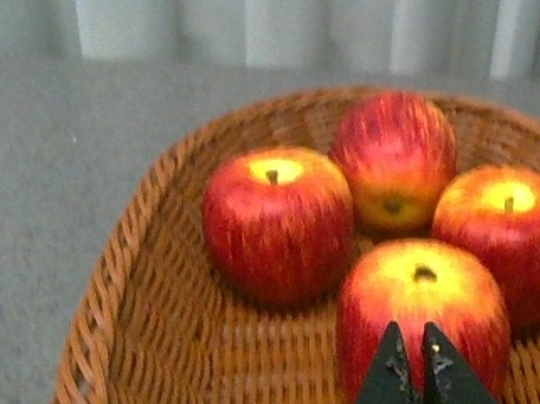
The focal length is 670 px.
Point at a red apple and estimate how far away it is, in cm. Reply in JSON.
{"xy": [276, 202], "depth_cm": 28.9}
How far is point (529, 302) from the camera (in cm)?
28.7
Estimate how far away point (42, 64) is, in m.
0.637
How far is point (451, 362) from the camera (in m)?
0.084
